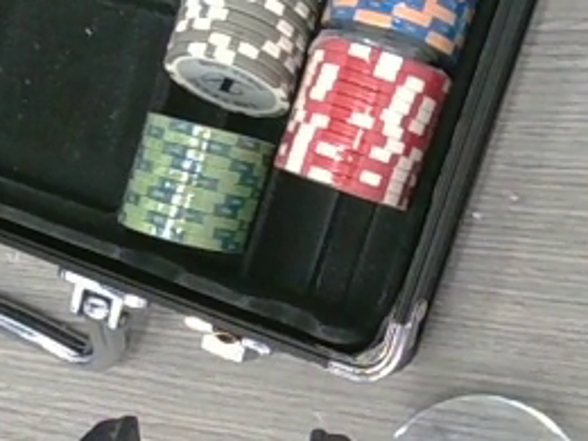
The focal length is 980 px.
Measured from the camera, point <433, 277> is 276 millimeters away.
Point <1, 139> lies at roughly 352 millimeters from the camera.
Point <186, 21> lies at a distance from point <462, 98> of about 81 millimeters.
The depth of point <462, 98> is 276 millimeters.
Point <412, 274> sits 268 millimeters from the camera.
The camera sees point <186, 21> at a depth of 288 millimeters.
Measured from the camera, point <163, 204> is 282 millimeters away.
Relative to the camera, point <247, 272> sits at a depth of 296 millimeters.
